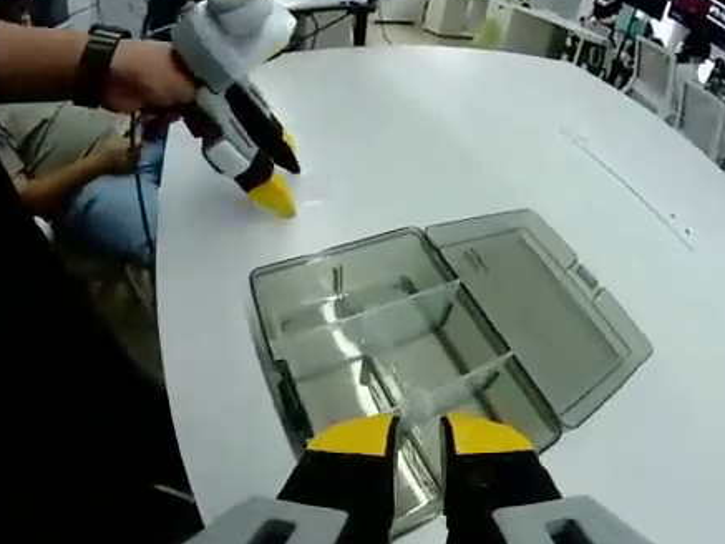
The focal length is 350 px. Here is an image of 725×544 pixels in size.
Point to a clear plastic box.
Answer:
(345, 355)

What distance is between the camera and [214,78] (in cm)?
19.2

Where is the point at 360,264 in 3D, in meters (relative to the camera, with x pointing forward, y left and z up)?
(0.238, 0.001, 0.005)

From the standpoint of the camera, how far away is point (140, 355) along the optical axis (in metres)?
0.990

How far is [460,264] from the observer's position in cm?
23.8

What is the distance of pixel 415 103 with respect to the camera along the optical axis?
486 mm

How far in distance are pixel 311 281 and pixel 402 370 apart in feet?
0.271

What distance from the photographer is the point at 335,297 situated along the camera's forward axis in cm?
25.1

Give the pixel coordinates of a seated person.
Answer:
[82,171]

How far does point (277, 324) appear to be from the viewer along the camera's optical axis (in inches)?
9.26

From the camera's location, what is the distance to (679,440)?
6.53 inches

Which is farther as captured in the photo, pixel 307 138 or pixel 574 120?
pixel 574 120

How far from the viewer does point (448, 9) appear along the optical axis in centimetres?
361.1

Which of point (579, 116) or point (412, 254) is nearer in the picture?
point (412, 254)

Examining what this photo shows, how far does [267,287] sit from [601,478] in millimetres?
251

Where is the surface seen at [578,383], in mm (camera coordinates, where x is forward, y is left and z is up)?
(184, -133, -73)

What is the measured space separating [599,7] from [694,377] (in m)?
4.761

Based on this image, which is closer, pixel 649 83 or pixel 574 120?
pixel 574 120

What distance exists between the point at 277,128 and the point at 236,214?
0.291 ft
